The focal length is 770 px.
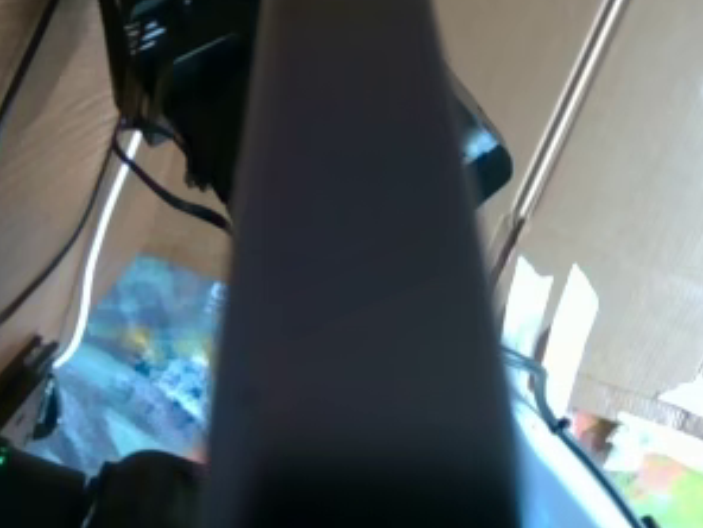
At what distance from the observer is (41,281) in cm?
53.5

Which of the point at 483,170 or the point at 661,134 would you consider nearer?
the point at 483,170

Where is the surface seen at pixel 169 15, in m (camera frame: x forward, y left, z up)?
(0.332, 0.081, 0.111)

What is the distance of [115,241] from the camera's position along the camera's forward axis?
0.748m

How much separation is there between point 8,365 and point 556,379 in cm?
75.6

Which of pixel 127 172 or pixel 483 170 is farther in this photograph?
pixel 127 172

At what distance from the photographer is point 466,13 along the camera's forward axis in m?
0.907

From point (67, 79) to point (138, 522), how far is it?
0.849 ft

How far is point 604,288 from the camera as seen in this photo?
1.034 m

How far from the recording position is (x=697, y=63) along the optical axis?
93.0cm

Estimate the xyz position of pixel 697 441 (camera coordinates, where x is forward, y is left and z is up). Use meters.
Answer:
(1.111, -0.468, -0.239)

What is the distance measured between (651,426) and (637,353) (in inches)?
4.49

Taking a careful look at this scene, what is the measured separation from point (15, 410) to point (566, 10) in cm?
73.7

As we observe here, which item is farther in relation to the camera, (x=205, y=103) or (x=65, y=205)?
(x=65, y=205)

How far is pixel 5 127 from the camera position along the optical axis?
1.225 ft

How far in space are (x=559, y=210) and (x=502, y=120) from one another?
13.9 cm

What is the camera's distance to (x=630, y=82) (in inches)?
36.93

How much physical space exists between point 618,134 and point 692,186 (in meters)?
0.116

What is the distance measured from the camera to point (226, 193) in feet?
1.185

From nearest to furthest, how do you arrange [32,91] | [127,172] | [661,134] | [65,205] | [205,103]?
[205,103]
[32,91]
[65,205]
[127,172]
[661,134]

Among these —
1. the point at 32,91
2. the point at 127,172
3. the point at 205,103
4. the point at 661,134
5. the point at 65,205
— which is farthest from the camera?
the point at 661,134

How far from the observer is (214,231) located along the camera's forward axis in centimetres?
99.1

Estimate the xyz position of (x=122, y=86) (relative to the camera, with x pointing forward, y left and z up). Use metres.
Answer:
(0.394, 0.121, 0.093)
